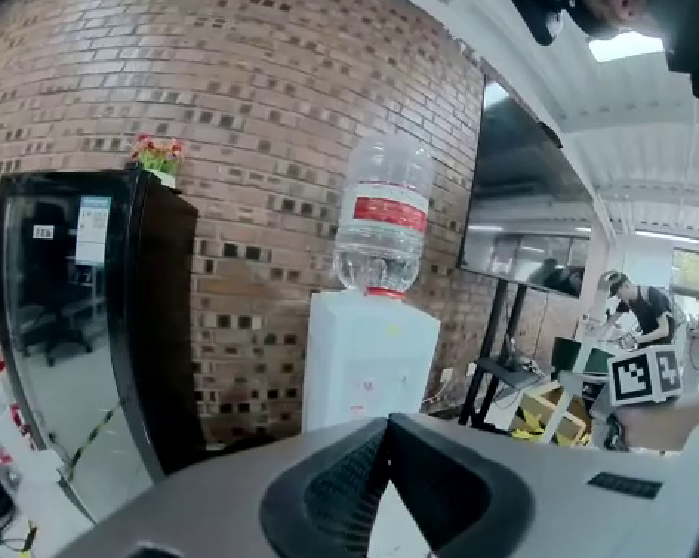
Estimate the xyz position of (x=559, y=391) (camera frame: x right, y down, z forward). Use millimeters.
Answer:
(1111, 608, 790)

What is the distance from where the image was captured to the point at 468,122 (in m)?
1.01

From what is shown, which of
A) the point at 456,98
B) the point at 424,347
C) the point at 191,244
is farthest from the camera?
the point at 456,98

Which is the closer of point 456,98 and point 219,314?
point 219,314

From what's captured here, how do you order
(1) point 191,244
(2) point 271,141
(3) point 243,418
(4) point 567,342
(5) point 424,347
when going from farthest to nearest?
(4) point 567,342
(3) point 243,418
(2) point 271,141
(1) point 191,244
(5) point 424,347

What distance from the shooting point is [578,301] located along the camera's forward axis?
2.18 metres

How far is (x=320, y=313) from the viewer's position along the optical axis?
0.61 metres

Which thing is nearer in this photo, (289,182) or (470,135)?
(289,182)

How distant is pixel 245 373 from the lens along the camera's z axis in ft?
2.64

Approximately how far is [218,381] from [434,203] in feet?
3.97

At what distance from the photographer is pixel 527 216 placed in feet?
2.32

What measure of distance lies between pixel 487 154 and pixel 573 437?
1115mm

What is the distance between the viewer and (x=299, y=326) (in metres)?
0.86

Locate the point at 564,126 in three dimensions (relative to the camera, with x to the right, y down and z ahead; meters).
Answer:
(2.235, -1.759, 1.487)

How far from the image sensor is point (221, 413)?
783mm

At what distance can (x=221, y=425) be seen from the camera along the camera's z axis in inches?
30.94

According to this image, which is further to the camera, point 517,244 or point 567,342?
point 567,342

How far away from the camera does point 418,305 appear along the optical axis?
1.05 meters

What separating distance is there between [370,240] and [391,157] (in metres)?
0.22

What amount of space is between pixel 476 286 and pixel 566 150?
7.159 feet

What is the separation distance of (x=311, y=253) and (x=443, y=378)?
1066 mm

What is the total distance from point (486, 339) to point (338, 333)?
86.2cm

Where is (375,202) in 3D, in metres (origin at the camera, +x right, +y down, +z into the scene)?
(0.059, -0.188, 0.526)
